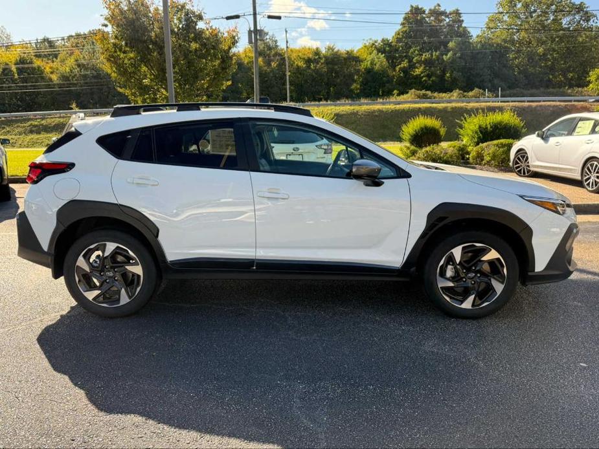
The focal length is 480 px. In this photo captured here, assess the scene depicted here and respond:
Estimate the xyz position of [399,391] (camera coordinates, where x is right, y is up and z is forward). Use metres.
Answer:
(0.63, -1.05, 3.03)

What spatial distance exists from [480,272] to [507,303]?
56cm

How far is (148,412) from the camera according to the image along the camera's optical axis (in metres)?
2.82

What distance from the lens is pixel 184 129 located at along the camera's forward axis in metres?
4.02

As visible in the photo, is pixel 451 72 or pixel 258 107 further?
pixel 451 72

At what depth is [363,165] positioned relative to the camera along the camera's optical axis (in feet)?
12.2

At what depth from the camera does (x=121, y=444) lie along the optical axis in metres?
2.54

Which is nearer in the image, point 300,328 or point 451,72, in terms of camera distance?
point 300,328

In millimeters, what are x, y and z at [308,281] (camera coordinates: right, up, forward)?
(95, -603, 5074)

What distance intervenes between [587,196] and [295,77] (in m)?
57.2

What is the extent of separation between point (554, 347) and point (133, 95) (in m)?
20.0

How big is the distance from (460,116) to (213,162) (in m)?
34.8

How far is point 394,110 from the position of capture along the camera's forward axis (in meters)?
36.7

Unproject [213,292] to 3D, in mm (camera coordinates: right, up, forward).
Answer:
(-852, -675, 4770)

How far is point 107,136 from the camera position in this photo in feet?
13.1

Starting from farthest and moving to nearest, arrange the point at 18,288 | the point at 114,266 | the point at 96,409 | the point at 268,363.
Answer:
the point at 18,288 > the point at 114,266 > the point at 268,363 > the point at 96,409

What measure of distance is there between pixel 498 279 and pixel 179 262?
2.63m

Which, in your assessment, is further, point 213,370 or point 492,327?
point 492,327

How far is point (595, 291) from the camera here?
4.75 meters

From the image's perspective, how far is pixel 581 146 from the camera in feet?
32.6

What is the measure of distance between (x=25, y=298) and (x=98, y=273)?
112 cm

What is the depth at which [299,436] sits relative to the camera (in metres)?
2.60

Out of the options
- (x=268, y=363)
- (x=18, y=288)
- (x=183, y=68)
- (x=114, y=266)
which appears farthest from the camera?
(x=183, y=68)
